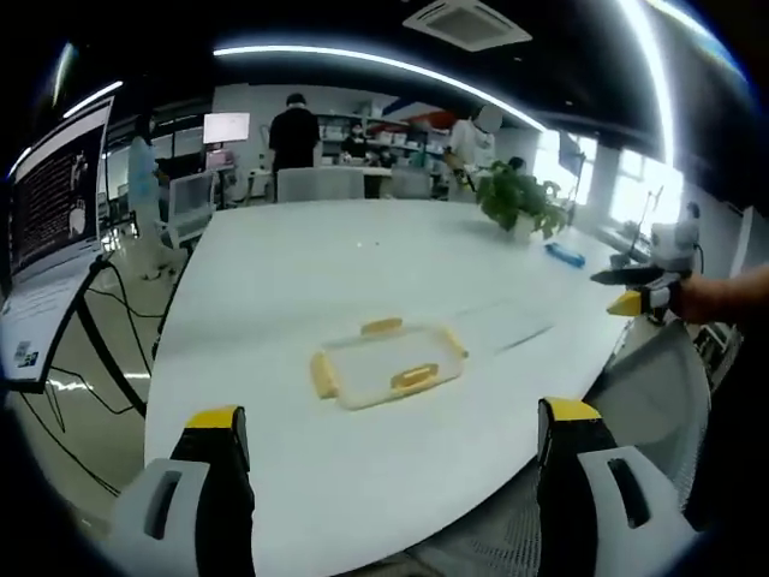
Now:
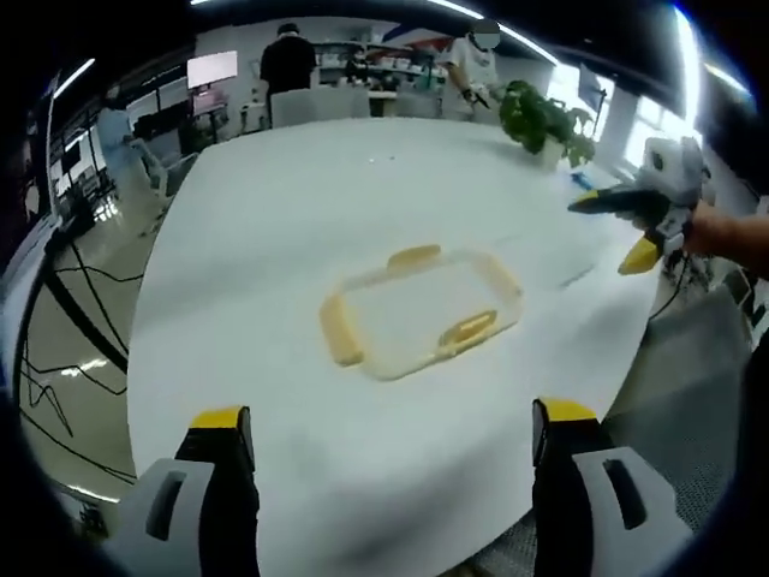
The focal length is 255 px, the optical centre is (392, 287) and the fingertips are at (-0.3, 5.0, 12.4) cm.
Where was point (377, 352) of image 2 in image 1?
[348, 390]
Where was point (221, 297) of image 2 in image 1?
[231, 345]
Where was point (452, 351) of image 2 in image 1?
[400, 393]
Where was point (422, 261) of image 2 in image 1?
[387, 331]
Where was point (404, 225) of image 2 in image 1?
[378, 302]
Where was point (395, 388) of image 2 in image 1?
[358, 415]
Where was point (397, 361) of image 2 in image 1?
[361, 397]
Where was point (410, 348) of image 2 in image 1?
[372, 388]
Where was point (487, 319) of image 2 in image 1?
[427, 370]
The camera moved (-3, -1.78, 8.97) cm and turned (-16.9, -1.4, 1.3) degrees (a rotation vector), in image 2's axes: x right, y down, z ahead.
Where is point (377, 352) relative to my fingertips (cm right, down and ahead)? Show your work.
In image 1: (348, 390)
Lens distortion: too large to triangulate
Depth ≈ 20.5 cm
Right of the camera ≈ -1.2 cm
Down from the camera ≈ 5.4 cm
From the fingertips = (right, down, depth) − fingertips = (-1.2, 5.4, 20.5) − (-0.3, 5.0, 12.4) = (-0.9, 0.4, 8.1) cm
Between the fingers? no
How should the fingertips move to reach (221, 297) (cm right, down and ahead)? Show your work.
In image 1: (231, 345)
Lens distortion: too large to triangulate
Depth ≈ 22.8 cm
Right of the camera ≈ -18.2 cm
Down from the camera ≈ 1.1 cm
From the fingertips = (right, down, depth) − fingertips = (-18.2, 1.1, 22.8) − (-0.3, 5.0, 12.4) = (-17.9, -3.9, 10.4) cm
Between the fingers? no
